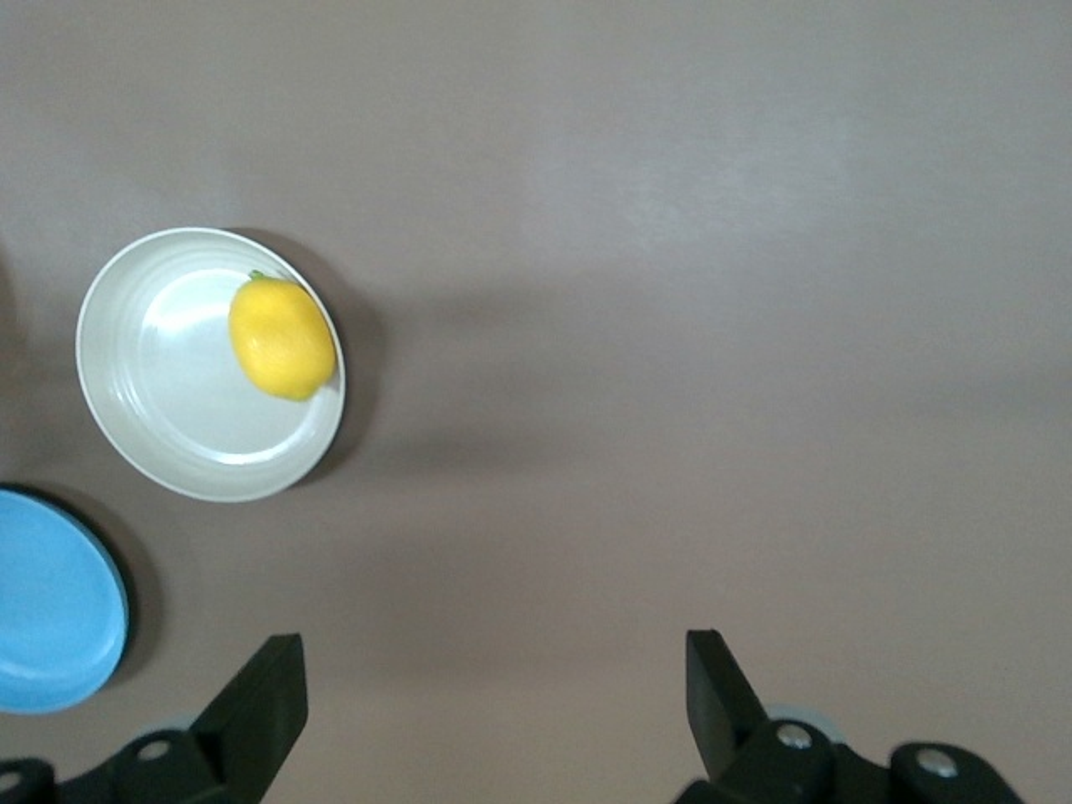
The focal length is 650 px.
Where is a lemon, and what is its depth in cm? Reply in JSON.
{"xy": [282, 335], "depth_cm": 39.7}
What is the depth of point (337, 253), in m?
0.457
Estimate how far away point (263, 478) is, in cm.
47.0
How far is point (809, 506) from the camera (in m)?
0.470
